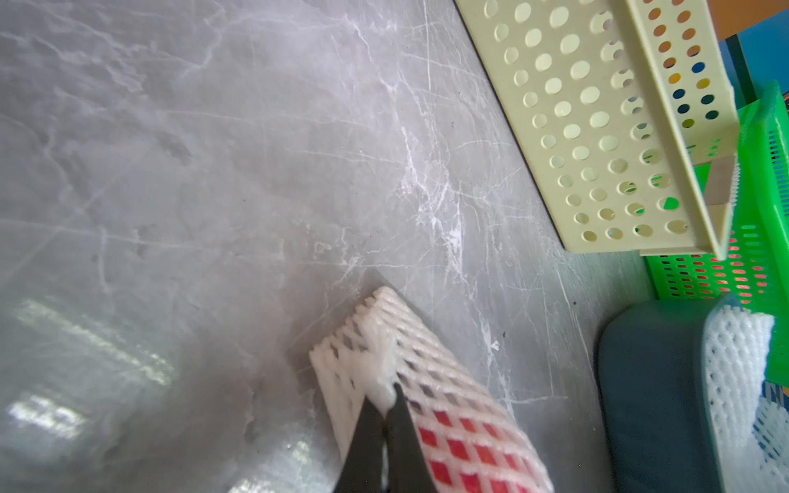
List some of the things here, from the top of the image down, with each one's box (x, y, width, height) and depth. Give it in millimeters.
beige perforated plastic basket: [457, 0, 282, 257], 153 mm
dark gray plastic bin: [597, 295, 142, 198], 199 mm

